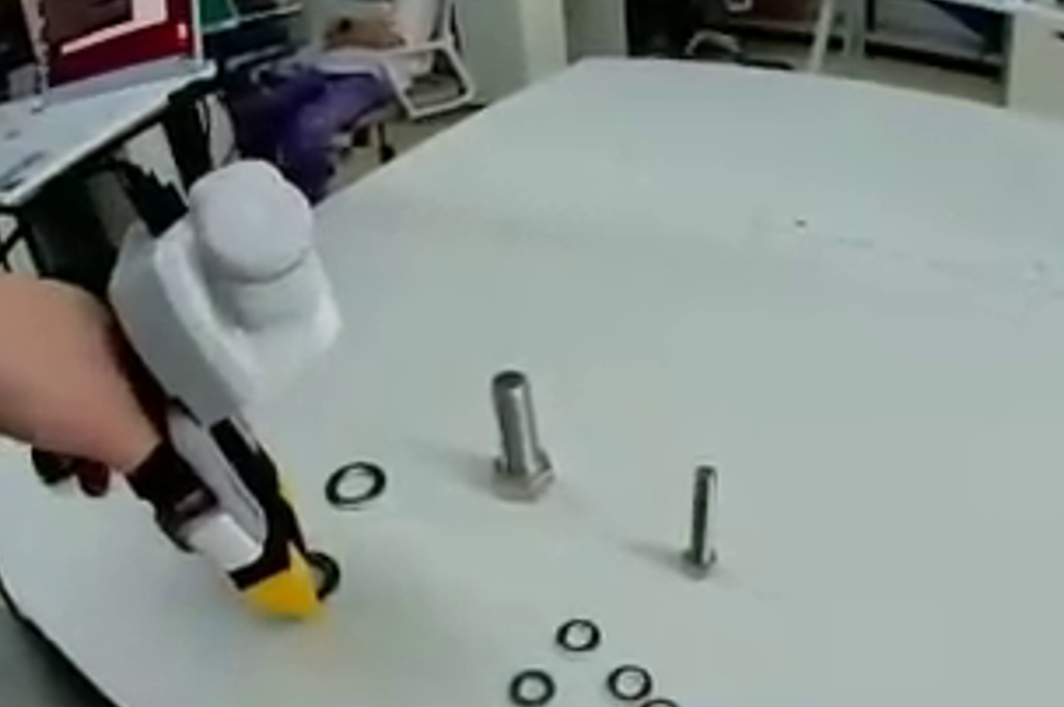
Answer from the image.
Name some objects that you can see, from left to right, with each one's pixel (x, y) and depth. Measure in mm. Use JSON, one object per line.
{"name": "metal bolt", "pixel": [523, 470], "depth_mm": 381}
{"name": "metal bolt", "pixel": [701, 558], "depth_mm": 322}

